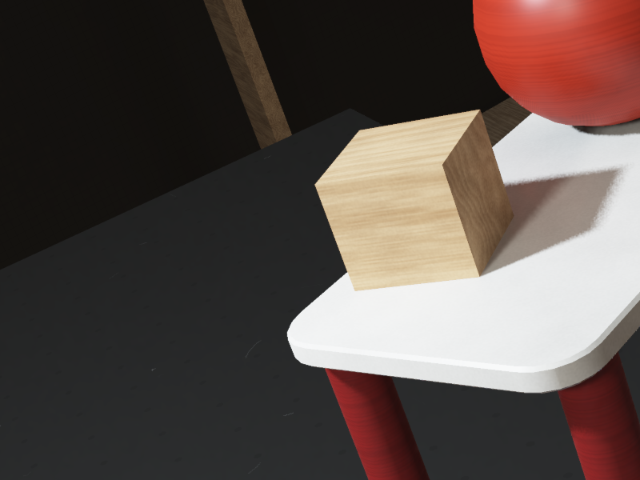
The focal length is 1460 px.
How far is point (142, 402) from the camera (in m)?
0.96
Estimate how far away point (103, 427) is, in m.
0.94
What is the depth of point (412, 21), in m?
3.55
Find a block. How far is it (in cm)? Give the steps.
Pixel: (417, 202)
Edges: (328, 219), (505, 188)
Apparent size = √((505 - 328)² + (219 - 188)²) = 180 px
Real size ≈ 5.5 cm
Distance = focal length × real size / apparent size = 1460 × 5.5 / 180 = 44.6 cm
